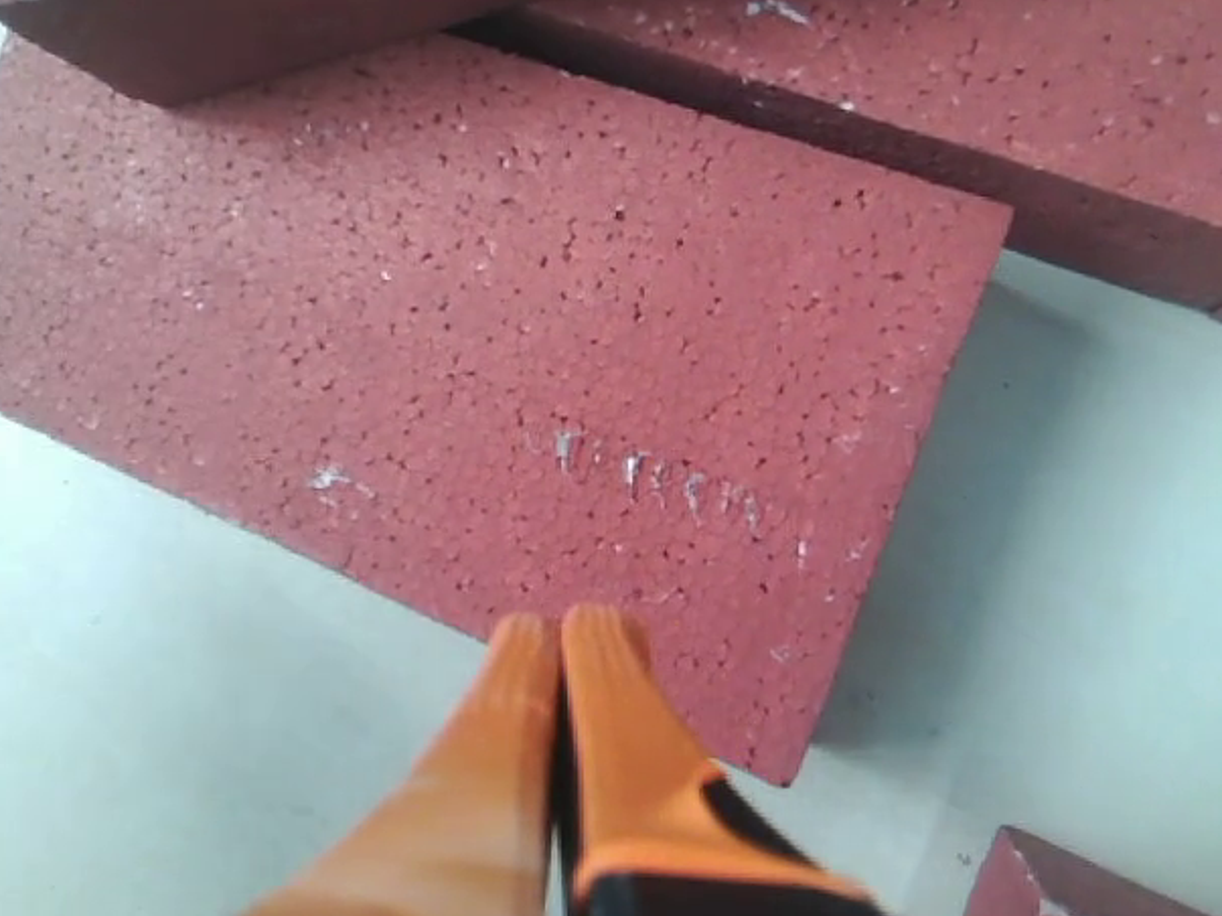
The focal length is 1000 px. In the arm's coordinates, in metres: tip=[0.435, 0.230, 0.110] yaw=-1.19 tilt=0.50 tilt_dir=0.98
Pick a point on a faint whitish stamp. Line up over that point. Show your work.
Faint whitish stamp: pixel (665, 483)
Where the gripper would land: (676, 612)
Error right in the picture ≈ -0.002 m
Error up in the picture ≈ 0.025 m
Picture right, in the arm's axes = (cos(yaw), sin(yaw)) = (cos(-1.19), sin(-1.19)) = (0.372, -0.928)
Picture up, in the arm's axes = (-sin(yaw), cos(yaw)) = (0.928, 0.372)
Move = error right × picture right + error up × picture up = -0.002 × (0.372, -0.928) + 0.025 × (0.928, 0.372) = (0.022, 0.011) m
New position = tip + move = (0.435, 0.230) + (0.022, 0.011) = (0.457, 0.241) m
Distance to move = √(0.022² + 0.011²) = 0.025 m
Lined up before moving (within 0.02 m)? 0.025 ≥ 0.02, so no
